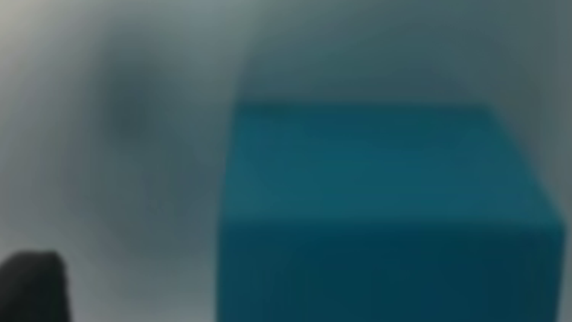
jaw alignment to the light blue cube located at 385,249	Right: 0.003 metres / up: 0.013 metres
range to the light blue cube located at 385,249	0.106 metres
